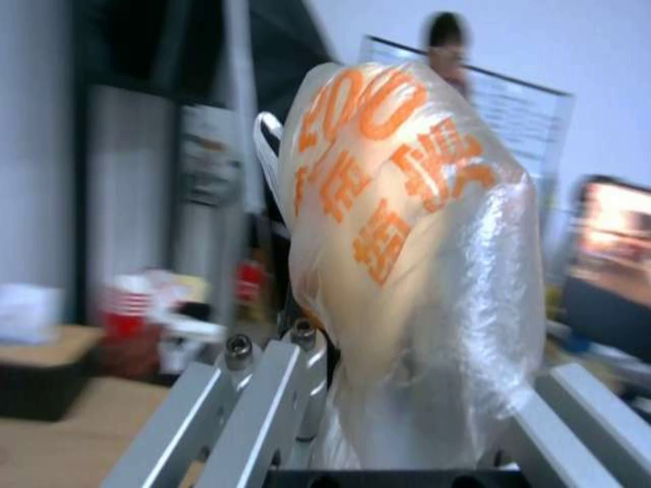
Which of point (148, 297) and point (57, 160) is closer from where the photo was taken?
point (57, 160)

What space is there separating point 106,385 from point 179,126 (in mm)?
771

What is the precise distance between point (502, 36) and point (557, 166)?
803mm

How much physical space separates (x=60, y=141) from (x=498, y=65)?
96.01 inches

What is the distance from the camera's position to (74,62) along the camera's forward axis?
65.8 cm

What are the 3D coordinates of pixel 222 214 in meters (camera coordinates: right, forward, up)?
(-0.569, 1.798, 0.122)

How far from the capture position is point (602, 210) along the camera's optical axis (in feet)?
3.139

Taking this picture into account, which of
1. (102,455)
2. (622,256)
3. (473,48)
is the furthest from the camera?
(473,48)

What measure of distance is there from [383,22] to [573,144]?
1.501 m

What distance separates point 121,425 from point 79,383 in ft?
0.325

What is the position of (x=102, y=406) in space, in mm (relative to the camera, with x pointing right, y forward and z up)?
(-387, 565, -209)

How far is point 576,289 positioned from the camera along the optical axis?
1.016 meters

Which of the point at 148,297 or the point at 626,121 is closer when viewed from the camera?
the point at 148,297

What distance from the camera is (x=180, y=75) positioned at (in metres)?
0.838

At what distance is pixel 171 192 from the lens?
1.199 meters

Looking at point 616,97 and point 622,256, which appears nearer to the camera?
point 622,256

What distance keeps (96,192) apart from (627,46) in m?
3.054

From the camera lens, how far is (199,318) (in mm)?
1124

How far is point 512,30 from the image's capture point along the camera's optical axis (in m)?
2.193

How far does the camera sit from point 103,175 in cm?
78.6

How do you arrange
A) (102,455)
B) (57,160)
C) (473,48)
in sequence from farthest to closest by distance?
(473,48) > (57,160) > (102,455)

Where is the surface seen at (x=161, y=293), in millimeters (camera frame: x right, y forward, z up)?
(-550, 1098, -122)

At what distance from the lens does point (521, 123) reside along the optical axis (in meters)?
2.305
